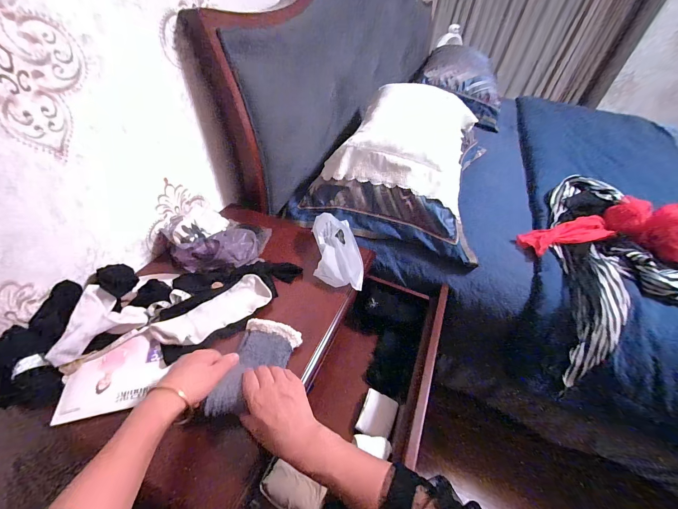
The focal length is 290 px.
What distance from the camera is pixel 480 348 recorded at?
2.589 ft

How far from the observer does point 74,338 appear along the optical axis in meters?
0.429

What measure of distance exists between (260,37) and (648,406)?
112.3 cm

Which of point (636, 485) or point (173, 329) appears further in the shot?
point (636, 485)

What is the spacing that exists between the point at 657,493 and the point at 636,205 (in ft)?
2.141

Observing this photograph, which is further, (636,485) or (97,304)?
(636,485)

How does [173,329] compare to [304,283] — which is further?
[304,283]

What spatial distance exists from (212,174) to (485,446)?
3.522ft

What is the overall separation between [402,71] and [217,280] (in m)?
1.386

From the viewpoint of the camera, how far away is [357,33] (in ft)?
2.888

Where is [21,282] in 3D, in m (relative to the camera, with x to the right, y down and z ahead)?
(-0.496, 0.043, 0.448)

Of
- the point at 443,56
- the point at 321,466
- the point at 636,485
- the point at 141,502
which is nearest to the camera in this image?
the point at 321,466

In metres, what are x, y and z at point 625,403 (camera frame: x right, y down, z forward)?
(0.600, 0.312, 0.601)

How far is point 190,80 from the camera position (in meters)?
0.599

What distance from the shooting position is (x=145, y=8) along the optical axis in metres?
0.472

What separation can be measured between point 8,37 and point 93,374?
0.466 meters

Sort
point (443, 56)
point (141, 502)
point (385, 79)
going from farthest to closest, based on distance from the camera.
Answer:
1. point (443, 56)
2. point (385, 79)
3. point (141, 502)

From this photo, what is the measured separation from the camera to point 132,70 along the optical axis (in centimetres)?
48.5

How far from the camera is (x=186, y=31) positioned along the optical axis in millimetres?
541

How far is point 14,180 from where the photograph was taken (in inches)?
15.85

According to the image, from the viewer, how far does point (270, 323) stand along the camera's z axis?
0.526 m

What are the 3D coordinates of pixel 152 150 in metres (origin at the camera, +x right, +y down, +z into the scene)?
(-0.369, -0.207, 0.569)

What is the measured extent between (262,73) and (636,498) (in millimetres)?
1260
